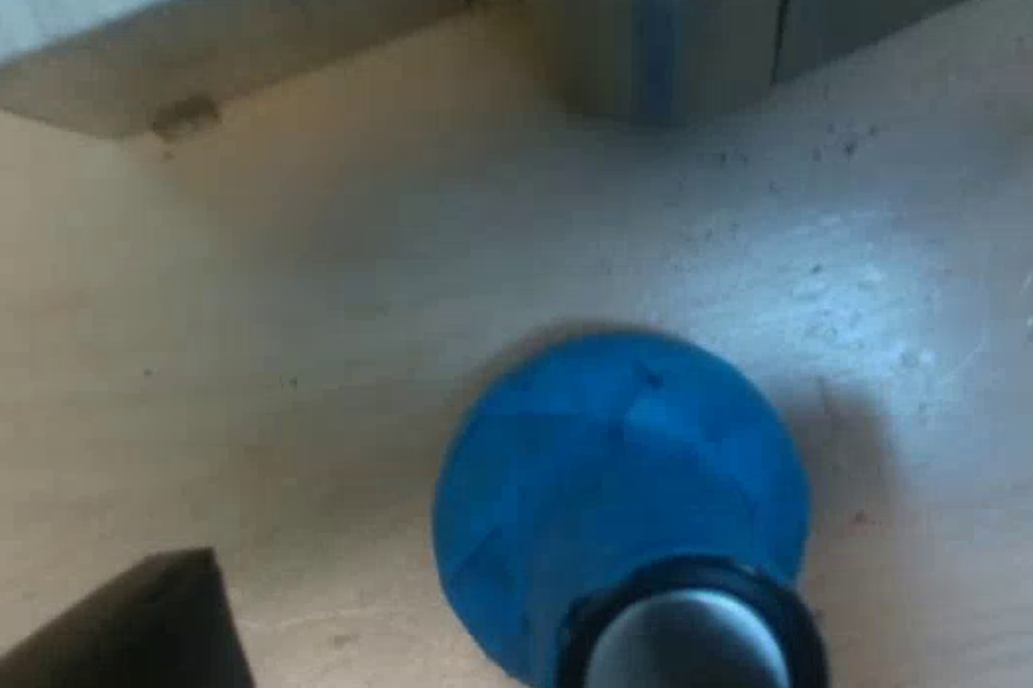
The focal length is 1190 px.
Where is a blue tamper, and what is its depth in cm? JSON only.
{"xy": [620, 498], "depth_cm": 12.8}
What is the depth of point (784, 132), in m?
0.17
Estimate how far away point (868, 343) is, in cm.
17.2
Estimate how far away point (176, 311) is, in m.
0.16
